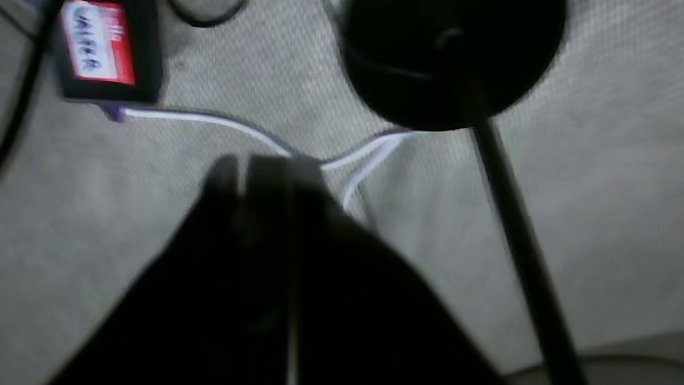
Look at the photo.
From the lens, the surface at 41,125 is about 701 millimetres away.
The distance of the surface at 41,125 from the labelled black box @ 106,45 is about 193 millimetres.
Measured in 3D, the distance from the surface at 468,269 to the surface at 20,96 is 625 millimetres.
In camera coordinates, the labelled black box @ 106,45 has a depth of 566 millimetres.
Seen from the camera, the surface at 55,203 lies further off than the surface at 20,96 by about 111 millimetres.
